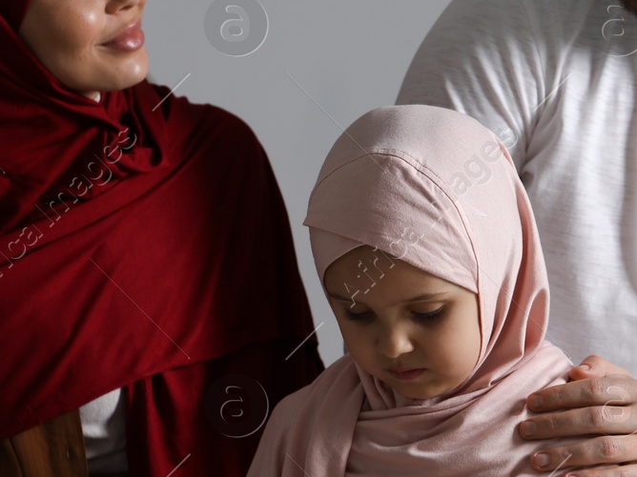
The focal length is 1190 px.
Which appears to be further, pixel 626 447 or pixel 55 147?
pixel 55 147

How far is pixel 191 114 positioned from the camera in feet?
5.65

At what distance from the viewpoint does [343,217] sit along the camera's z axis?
1.29m

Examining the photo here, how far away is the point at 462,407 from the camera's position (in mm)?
1311

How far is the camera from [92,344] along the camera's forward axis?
1528mm

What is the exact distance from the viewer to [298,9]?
2828 millimetres

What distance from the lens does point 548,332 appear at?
5.38ft

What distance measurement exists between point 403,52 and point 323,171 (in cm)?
151

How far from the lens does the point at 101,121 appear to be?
1590 millimetres

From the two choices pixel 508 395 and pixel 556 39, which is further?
pixel 556 39

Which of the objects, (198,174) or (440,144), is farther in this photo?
(198,174)

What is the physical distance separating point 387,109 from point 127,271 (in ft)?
1.37

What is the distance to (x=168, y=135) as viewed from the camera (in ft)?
5.44

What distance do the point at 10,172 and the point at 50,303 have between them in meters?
0.18

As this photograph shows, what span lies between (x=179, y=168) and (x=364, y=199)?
444mm

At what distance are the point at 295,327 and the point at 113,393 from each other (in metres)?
0.26

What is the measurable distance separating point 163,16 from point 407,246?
5.69 feet

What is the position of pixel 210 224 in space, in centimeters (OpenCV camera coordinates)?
(-15, -2, 163)

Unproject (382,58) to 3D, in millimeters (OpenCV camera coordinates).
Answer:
(156, -436, 2855)

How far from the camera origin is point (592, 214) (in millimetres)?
1623

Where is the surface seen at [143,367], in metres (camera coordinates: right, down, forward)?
(-0.22, 0.16, 1.53)
